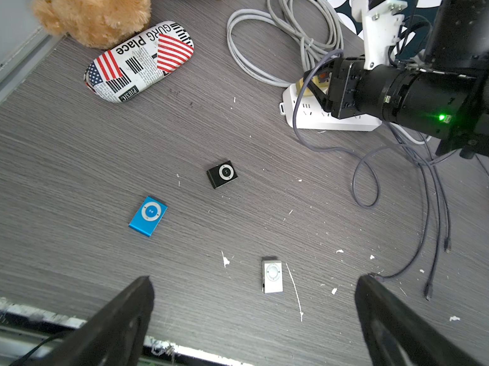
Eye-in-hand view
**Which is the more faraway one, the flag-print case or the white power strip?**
The white power strip.

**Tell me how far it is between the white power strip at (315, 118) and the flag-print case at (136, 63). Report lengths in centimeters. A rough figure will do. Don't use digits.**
Twenty-nine centimetres.

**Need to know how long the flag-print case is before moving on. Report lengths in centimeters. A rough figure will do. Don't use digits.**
Sixteen centimetres.

